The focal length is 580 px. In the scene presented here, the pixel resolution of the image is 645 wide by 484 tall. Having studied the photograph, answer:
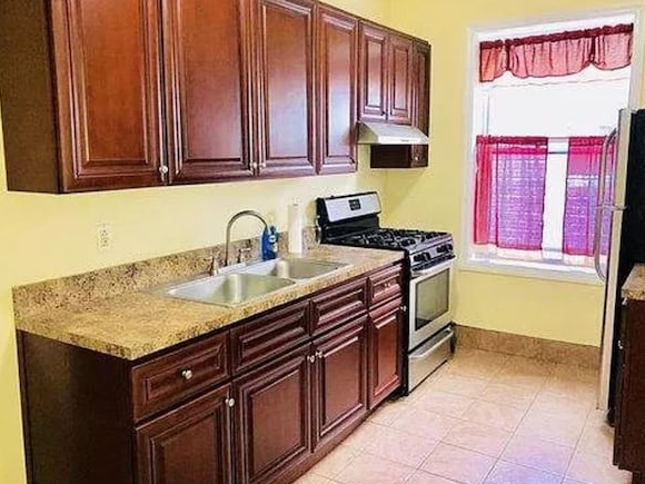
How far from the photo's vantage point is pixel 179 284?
265 cm

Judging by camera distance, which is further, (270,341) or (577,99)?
(577,99)

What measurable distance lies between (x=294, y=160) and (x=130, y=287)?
3.39ft

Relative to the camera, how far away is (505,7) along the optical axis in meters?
4.00

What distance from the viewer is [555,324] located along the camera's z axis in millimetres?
4158

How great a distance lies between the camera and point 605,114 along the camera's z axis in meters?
3.88

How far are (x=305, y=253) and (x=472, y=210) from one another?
5.14 feet

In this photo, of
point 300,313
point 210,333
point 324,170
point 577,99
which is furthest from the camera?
point 577,99

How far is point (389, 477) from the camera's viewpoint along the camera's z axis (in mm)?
2759

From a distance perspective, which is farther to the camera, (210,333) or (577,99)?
(577,99)

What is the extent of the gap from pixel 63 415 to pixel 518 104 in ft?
11.5

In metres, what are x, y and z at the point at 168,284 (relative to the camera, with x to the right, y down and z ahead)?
(-0.71, 0.19, 2.65)

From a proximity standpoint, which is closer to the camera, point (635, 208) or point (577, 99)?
point (635, 208)

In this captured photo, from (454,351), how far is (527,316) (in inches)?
23.3

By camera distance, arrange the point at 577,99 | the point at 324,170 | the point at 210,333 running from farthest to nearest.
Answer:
the point at 577,99 → the point at 324,170 → the point at 210,333

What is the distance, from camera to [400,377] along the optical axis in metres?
3.57

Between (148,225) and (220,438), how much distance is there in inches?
40.0

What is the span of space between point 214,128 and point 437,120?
236 cm

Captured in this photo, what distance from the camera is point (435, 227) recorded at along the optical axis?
4.47 m

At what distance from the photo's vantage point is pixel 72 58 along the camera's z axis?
186 centimetres

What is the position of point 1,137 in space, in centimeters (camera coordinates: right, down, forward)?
(-113, -37, 203)

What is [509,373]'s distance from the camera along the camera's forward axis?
13.2 feet

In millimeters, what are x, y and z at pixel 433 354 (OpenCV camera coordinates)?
(739, 751, 3920)
